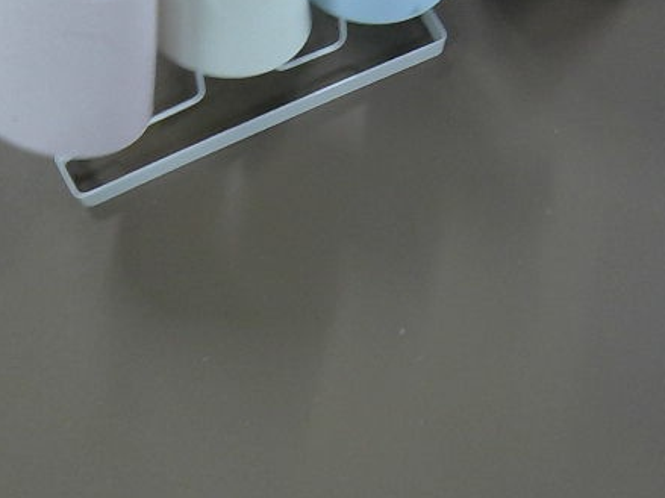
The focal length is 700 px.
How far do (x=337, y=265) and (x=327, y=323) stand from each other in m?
0.032

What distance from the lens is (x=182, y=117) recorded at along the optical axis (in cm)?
40.1

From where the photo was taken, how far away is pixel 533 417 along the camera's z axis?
35.4 centimetres

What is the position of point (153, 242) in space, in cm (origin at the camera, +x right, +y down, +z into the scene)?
(-9.4, -0.3, 38.0)

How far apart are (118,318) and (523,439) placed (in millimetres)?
215

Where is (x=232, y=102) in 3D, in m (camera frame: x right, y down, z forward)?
(-0.055, -0.082, 0.405)

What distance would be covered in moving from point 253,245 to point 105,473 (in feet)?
0.439

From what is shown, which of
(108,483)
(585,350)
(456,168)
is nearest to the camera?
(108,483)

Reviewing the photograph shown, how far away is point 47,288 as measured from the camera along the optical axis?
37.1 cm

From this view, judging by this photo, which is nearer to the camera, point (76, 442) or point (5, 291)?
point (76, 442)

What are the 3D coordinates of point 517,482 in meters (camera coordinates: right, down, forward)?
(0.093, 0.117, 0.343)

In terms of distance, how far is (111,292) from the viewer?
37.1 centimetres

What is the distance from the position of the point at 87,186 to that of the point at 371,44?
7.03 inches

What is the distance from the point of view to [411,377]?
359 mm

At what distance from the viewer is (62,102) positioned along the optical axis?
28.0cm

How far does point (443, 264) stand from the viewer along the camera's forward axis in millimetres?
379

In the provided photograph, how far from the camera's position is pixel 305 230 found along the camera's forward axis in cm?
38.4

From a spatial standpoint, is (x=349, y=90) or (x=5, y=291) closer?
(x=5, y=291)

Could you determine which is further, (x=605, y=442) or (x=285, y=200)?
(x=285, y=200)

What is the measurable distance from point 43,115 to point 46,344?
13.1cm

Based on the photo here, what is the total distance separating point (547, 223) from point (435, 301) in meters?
0.080

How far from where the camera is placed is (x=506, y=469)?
1.133 feet

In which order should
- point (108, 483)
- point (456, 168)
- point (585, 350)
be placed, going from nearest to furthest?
point (108, 483), point (585, 350), point (456, 168)
